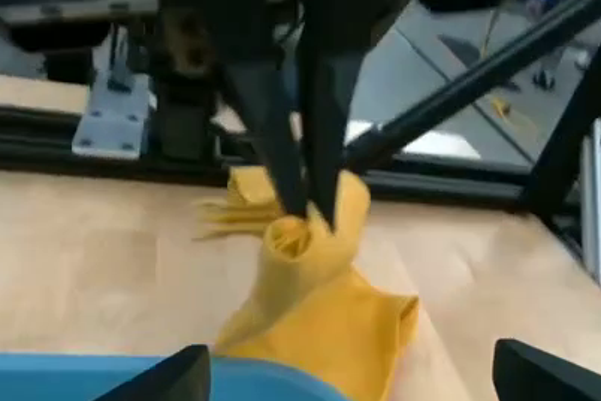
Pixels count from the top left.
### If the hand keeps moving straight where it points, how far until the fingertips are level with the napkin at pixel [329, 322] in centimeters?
16.3 cm.

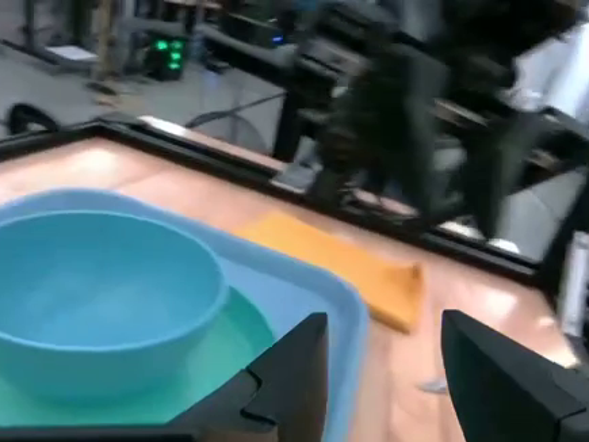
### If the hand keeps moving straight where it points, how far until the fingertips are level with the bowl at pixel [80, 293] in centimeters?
18.4 cm.

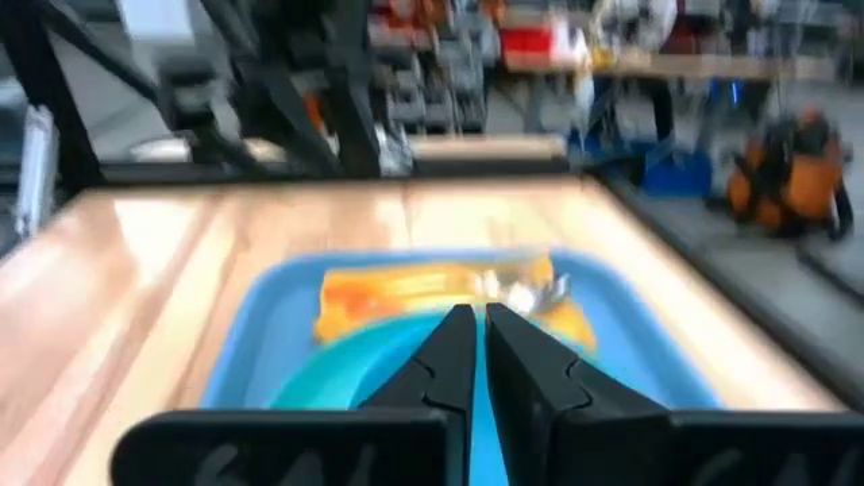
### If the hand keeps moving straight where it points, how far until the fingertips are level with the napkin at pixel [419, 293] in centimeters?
27.4 cm.

